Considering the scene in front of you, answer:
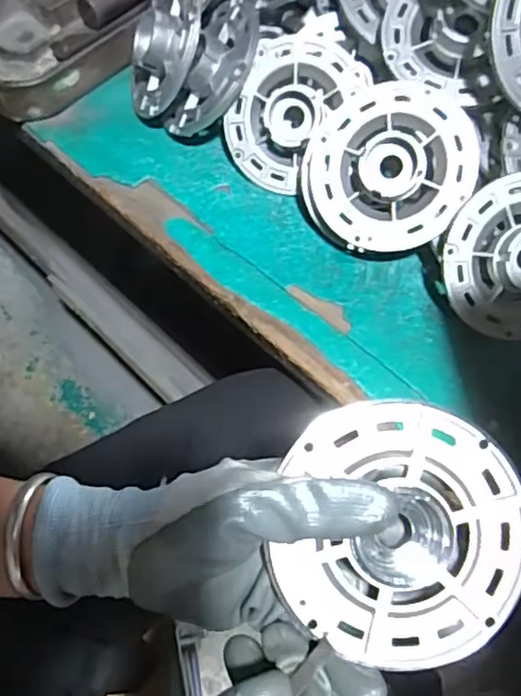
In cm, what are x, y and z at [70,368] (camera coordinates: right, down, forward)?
(-36.8, 4.3, 121.9)

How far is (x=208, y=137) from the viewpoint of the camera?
0.554 meters

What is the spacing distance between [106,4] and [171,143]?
126mm

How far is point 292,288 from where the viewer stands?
48.5cm

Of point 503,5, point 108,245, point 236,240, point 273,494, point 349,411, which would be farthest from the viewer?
point 108,245

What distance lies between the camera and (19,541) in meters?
0.282

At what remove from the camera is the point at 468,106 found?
45.9cm

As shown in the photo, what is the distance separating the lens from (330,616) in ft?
0.876

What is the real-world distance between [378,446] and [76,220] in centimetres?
136.1

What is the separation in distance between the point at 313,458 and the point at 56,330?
3.518 ft

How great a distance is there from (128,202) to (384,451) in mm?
343

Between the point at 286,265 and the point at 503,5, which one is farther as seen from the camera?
the point at 286,265

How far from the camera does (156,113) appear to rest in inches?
21.13

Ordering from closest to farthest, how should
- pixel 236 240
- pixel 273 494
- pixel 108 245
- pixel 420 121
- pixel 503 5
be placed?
pixel 273 494 → pixel 503 5 → pixel 420 121 → pixel 236 240 → pixel 108 245

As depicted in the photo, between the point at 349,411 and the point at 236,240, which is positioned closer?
the point at 349,411

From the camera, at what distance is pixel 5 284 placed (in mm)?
1304

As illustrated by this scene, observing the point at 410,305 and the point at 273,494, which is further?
the point at 410,305

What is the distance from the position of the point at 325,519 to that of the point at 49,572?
0.126 metres

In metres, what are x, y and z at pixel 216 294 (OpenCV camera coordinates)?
(-0.035, -0.039, 0.494)

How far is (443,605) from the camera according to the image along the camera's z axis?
0.268 m

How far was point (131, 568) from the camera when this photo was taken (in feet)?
0.872

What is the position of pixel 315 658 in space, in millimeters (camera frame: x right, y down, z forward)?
(22, 127, 255)

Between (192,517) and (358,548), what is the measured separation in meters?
0.072
